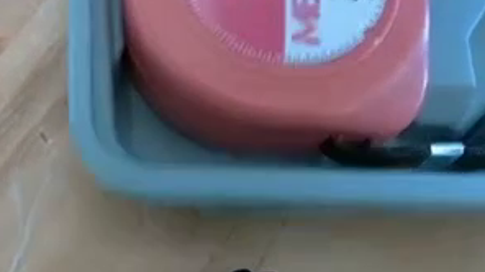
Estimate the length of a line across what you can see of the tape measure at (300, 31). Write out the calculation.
Real span ≈ 5.4 cm
Endpoints: (126, 31), (426, 31)
Span in the image = 426 - 126 = 300 px
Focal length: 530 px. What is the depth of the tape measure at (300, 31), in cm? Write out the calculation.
Distance = focal length × real span / span in the image = 530 × 5.4 / 300 = 9.5 cm
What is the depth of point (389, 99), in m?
0.094
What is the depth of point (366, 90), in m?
0.092
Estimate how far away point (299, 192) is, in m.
0.092
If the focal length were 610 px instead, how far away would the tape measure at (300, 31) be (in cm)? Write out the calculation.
Distance = focal length × real span / span in the image = 610 × 5.4 / 300 = 11.0 cm
